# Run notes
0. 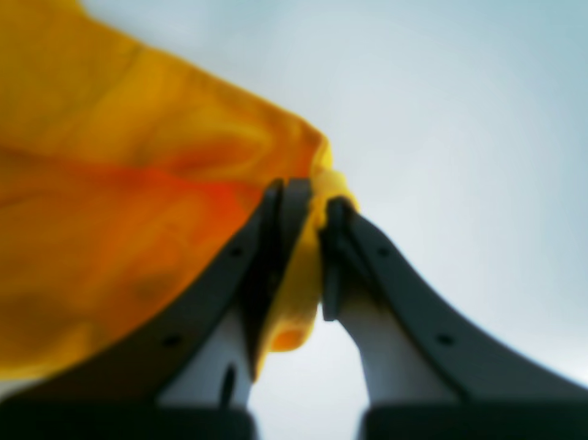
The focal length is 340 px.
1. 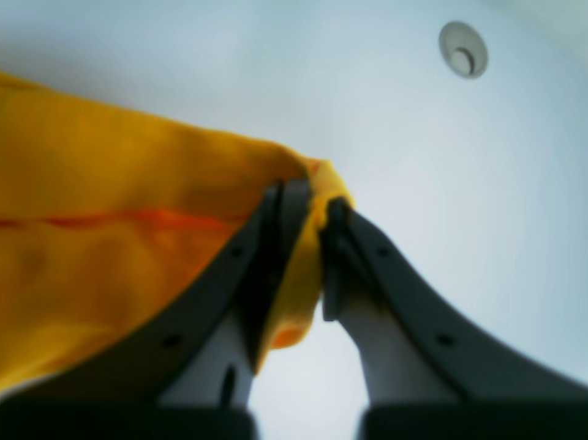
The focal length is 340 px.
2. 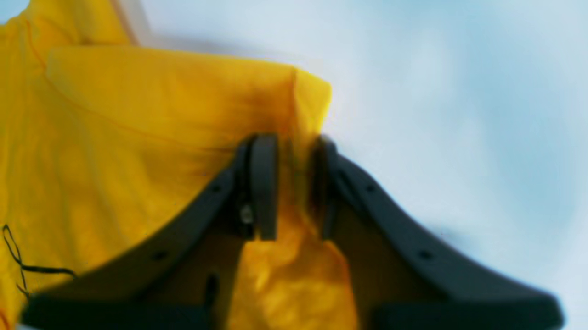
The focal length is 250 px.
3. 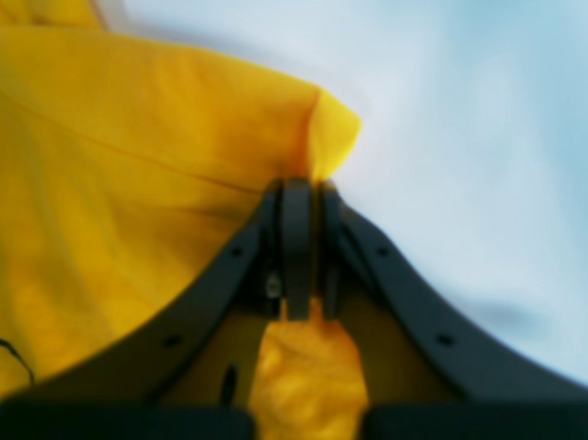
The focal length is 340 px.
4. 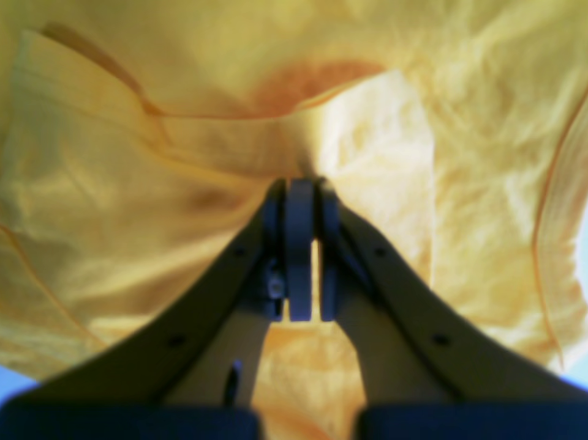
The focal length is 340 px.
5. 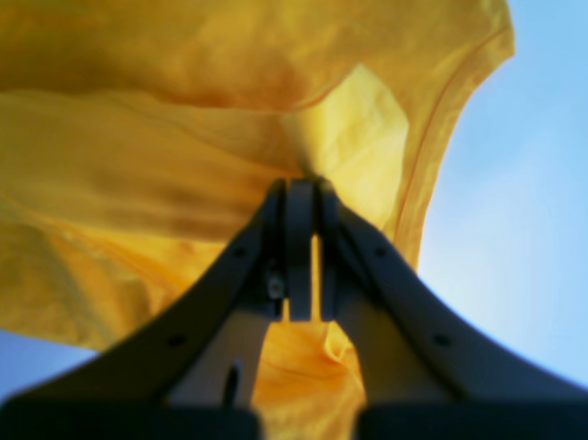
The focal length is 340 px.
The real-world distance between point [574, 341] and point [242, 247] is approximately 0.266 metres.
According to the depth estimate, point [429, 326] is 0.060 metres from the camera.
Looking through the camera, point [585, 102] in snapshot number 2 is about 0.118 metres away.
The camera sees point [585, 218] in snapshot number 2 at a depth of 0.122 metres.
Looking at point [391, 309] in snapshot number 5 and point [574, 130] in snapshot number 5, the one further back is point [574, 130] in snapshot number 5.
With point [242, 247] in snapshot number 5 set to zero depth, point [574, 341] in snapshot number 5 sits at 0.138 metres.
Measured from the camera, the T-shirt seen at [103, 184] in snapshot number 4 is 0.138 metres away.
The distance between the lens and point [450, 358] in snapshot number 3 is 0.053 metres.
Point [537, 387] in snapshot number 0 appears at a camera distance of 0.047 metres.
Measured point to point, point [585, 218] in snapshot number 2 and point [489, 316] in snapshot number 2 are 0.140 metres apart.
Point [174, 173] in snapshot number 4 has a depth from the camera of 0.142 metres.
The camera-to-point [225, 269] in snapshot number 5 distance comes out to 0.080 metres.
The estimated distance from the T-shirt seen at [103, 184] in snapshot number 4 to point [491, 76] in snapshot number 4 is 0.166 metres.
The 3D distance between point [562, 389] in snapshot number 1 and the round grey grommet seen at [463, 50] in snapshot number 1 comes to 0.408 metres.
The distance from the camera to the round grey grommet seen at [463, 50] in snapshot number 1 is 0.360 metres.
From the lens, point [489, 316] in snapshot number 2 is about 0.040 metres away.
